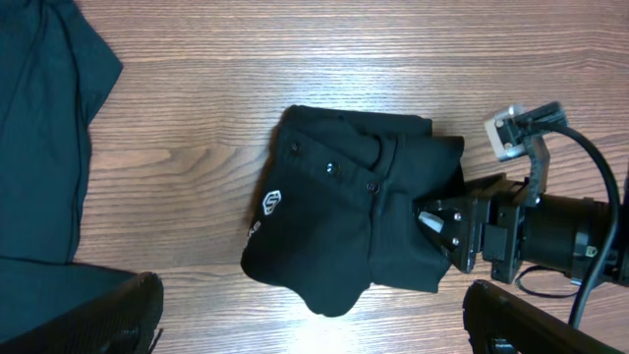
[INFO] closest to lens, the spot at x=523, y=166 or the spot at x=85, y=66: The spot at x=85, y=66.
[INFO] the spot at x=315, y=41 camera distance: 33.4 cm.
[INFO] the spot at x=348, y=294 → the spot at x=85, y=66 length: 32.0 cm.
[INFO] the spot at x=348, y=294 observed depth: 28.3 cm.
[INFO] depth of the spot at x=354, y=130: 30.1 cm.
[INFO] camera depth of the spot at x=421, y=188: 28.9 cm.
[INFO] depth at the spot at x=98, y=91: 30.1 cm.
